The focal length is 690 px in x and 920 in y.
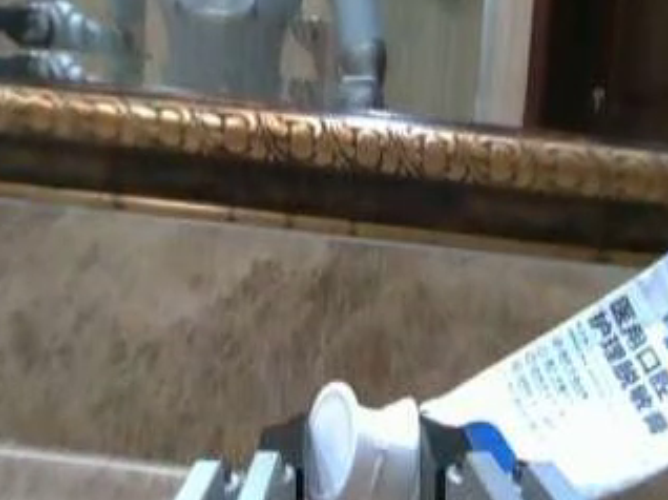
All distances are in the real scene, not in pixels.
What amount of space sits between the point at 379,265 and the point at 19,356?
23.1 cm

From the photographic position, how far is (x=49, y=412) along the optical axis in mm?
434

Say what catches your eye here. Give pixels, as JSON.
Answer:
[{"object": "white toothpaste-like tube", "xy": [603, 383]}]

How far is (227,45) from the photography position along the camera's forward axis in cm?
116.4

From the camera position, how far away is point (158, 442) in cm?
43.5

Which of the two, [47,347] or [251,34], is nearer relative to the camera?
[47,347]

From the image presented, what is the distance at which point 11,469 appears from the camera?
41.9 centimetres

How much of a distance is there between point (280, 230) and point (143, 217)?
8.4 cm

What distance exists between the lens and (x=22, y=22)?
3.317 ft

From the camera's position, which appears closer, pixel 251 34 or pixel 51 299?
pixel 51 299

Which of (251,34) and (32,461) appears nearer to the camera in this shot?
(32,461)

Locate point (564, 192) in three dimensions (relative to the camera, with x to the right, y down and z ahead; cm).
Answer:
(13.4, -2.5, 40.0)

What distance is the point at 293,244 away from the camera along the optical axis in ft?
1.375

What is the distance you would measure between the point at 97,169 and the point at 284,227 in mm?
117

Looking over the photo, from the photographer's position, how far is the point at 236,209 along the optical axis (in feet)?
1.377

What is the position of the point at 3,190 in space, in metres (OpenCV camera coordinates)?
(-0.206, -0.028, 0.420)

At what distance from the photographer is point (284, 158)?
1.319 feet

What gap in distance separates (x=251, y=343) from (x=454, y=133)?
0.157 metres
